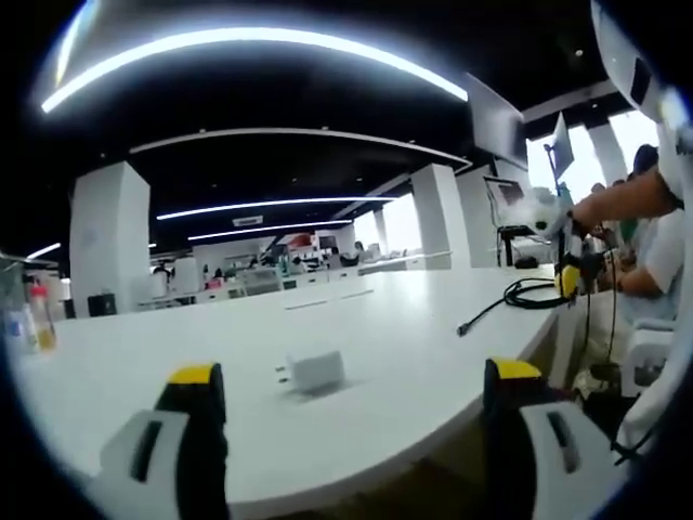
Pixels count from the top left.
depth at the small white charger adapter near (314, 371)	0.19 m.
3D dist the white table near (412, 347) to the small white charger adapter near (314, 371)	0.13 m.
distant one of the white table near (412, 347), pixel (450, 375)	The white table near (412, 347).
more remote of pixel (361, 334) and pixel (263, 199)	Pixel (263, 199).
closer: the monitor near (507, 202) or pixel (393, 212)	The monitor near (507, 202).
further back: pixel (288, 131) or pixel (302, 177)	Pixel (302, 177).
